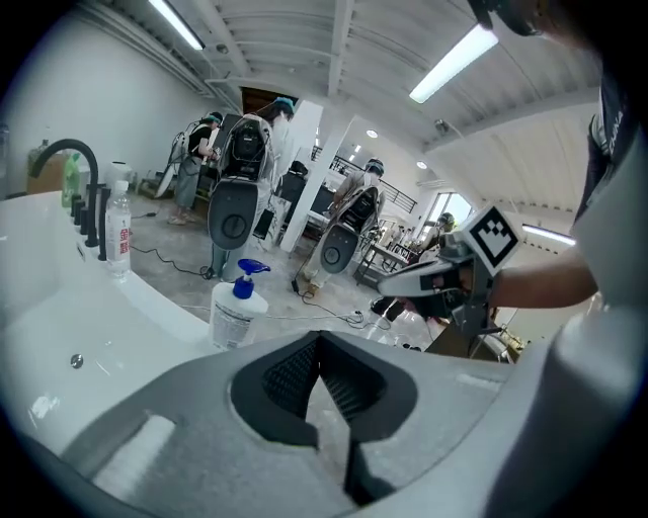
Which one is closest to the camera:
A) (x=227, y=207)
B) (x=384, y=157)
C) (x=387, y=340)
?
(x=227, y=207)

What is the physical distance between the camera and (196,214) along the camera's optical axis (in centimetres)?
215.3

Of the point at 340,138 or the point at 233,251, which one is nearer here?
the point at 233,251

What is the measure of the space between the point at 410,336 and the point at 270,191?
2.286 metres

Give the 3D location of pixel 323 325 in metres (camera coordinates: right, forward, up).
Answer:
(0.020, 1.332, -0.629)

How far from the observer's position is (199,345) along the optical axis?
0.238 m

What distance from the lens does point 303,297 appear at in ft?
5.238

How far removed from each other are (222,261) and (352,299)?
165.2cm

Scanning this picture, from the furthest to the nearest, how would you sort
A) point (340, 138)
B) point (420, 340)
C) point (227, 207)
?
point (340, 138), point (420, 340), point (227, 207)

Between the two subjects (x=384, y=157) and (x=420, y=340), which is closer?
(x=420, y=340)

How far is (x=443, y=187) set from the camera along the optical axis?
562.6 cm

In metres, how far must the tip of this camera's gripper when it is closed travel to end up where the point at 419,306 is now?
0.180

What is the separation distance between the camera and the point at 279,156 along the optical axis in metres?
0.966

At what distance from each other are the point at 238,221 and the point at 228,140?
0.551 metres

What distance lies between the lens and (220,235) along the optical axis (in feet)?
2.960

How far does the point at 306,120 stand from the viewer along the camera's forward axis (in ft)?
8.802

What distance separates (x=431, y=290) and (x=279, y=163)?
3.956 feet

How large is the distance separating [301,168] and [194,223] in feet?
6.619

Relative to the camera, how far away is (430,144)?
1944 millimetres

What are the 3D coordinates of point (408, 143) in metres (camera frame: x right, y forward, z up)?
(1.532, 2.095, 2.007)

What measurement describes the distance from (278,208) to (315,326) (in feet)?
5.107

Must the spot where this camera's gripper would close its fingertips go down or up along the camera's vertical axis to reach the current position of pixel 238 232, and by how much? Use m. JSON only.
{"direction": "up", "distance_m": 0.221}

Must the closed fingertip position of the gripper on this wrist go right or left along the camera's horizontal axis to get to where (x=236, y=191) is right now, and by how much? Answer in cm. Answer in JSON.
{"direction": "left", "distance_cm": 55.2}

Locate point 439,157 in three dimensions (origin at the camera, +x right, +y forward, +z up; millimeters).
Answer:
(2103, 2011, 1775)

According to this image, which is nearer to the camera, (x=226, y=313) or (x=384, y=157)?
(x=226, y=313)

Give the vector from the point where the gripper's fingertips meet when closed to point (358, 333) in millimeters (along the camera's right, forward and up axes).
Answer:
(371, 1310, -718)

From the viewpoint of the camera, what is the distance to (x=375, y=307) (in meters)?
1.989
